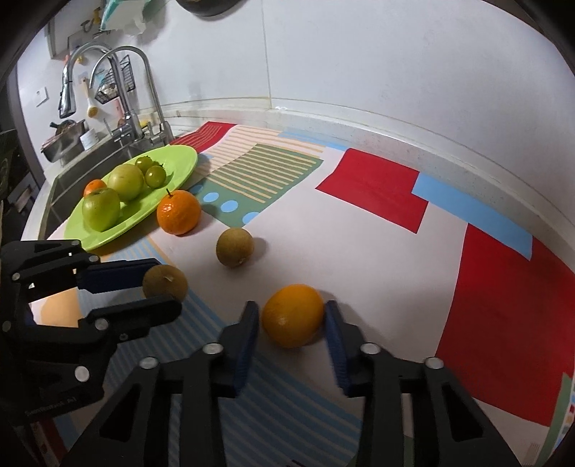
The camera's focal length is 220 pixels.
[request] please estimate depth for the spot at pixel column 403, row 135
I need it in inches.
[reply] The spot at pixel column 403, row 135 sits about 8.0 in away.
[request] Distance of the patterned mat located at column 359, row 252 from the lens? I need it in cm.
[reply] Maybe 15.9 cm.
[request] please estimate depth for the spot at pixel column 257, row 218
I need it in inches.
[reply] Around 7.4 in.
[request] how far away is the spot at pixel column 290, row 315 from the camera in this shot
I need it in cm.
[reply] Depth: 10.2 cm.
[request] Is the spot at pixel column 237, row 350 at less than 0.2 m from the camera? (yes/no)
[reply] Yes
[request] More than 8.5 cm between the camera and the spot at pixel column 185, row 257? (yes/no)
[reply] Yes
